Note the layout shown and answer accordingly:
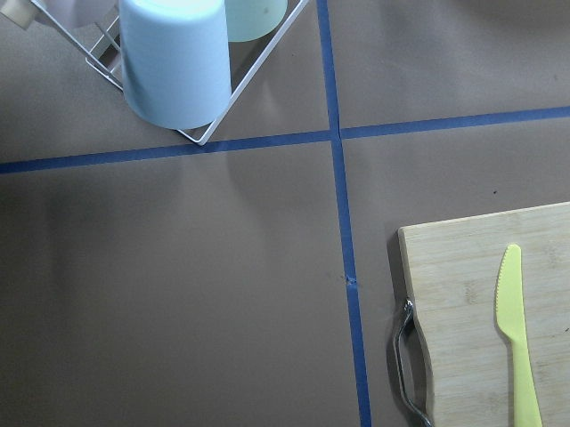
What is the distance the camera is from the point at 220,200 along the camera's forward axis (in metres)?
0.37

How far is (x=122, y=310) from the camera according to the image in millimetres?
366

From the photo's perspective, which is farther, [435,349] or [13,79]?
[13,79]

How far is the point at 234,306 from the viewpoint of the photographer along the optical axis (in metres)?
0.37

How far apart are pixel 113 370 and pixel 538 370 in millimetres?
364

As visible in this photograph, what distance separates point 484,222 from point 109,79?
0.35 metres

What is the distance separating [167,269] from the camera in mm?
368

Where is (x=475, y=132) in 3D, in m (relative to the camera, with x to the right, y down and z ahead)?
(0.171, -0.075, 0.373)

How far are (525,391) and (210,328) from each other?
27.2cm

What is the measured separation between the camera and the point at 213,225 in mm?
371

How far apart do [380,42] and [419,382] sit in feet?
1.00

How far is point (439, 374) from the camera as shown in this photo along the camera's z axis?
348mm

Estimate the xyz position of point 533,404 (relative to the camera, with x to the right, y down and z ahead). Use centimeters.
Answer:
(20.9, 15.9, 34.7)

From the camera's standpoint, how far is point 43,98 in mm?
380

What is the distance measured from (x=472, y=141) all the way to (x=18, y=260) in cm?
42.1

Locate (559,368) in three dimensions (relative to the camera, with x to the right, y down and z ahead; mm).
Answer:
(232, 130, 349)

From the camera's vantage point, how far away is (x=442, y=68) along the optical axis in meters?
0.38

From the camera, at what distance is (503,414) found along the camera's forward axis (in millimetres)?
346

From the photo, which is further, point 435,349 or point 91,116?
point 91,116

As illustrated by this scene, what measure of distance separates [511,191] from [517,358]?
14.4cm
